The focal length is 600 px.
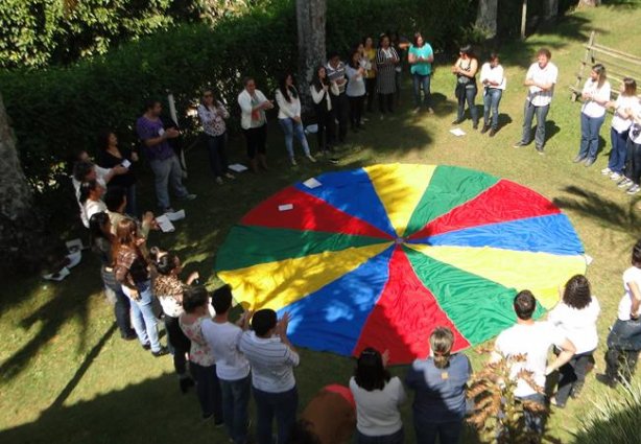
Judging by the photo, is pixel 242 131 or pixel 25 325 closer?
pixel 25 325

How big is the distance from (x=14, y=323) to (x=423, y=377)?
19.6 feet

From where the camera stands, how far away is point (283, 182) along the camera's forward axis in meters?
11.1

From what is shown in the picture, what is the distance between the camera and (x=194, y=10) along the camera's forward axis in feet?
54.7

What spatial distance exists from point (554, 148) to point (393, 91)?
3.62 metres

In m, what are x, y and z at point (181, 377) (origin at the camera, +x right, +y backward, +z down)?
(-1.53, -6.62, 1.71)

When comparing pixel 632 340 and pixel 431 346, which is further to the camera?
pixel 632 340

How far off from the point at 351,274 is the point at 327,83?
169 inches

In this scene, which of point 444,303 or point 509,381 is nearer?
point 509,381

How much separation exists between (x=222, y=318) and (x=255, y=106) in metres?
6.06

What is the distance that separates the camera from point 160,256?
638cm

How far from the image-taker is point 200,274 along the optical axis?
877 cm

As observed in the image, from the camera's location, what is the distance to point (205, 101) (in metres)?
10.3

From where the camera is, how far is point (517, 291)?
796 centimetres

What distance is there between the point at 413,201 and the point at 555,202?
90.8 inches

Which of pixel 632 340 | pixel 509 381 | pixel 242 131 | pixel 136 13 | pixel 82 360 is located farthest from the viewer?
pixel 136 13

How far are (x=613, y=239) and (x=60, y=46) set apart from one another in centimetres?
1322

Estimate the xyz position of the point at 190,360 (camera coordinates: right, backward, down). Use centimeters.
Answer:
(-128, -595, 137)

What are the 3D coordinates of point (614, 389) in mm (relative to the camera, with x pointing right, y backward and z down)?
(3051, -6258, 1734)

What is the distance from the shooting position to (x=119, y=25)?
15.3 metres

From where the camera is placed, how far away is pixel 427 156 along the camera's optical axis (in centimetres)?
1167

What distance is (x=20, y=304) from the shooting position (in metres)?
8.39

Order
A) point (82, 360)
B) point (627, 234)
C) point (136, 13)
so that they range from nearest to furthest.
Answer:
point (82, 360)
point (627, 234)
point (136, 13)
